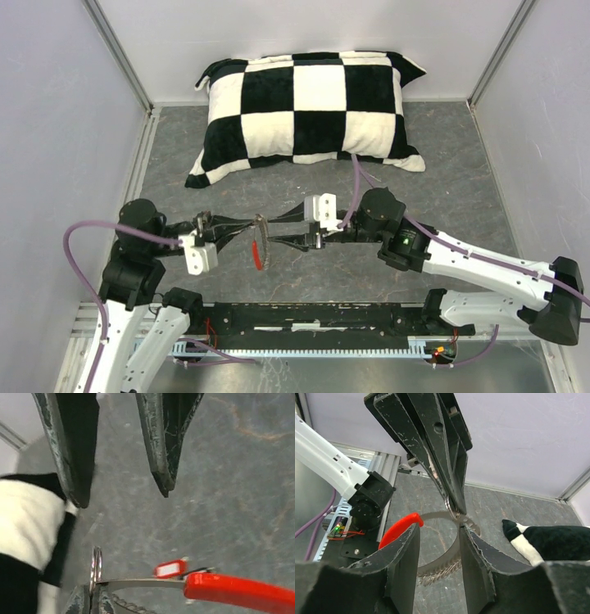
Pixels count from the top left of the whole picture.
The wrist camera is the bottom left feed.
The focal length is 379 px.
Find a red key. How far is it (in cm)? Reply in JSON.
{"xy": [170, 569], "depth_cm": 51.8}
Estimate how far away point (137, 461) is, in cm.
67.8
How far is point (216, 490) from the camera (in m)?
0.531
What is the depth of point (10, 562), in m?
0.597
